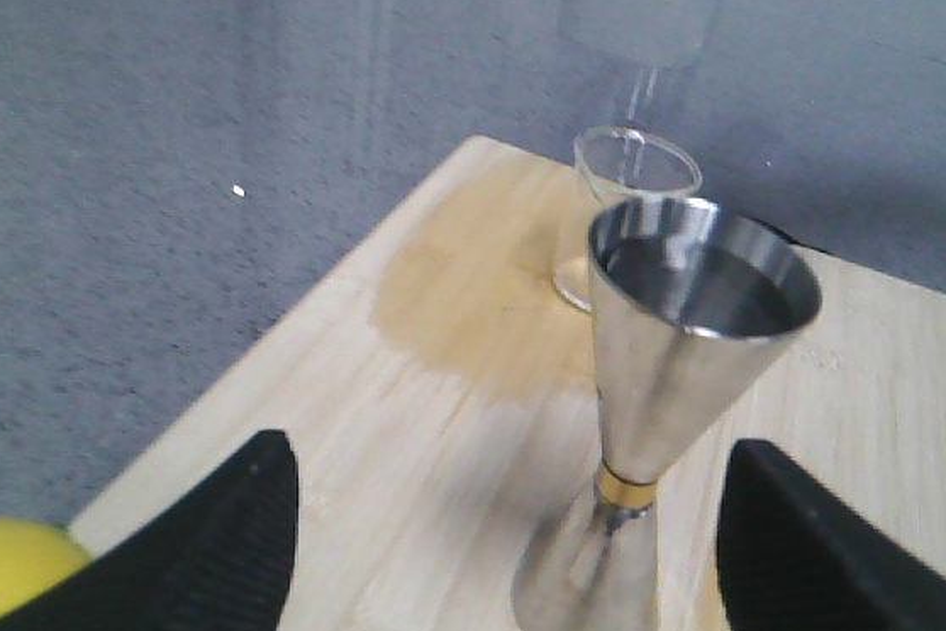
Question: Down or up: in the picture, where is the lemon compared with the jigger?
Options: down | up
Answer: down

Question: For a robot that picked up the lemon, which way would it carry it to reach the jigger, left or right in the frame?
Options: right | left
Answer: right

Question: Determine whether a 10 centimeters forward translation of the gripper leaves the fingertips short of the point level with the jigger.
Options: Yes | No
Answer: No

Question: Say the robot moves its gripper 6 centimeters forward in the direction it's pointing. Would the fingertips end up short of where they'd be level with the lemon?
Options: No | Yes
Answer: No

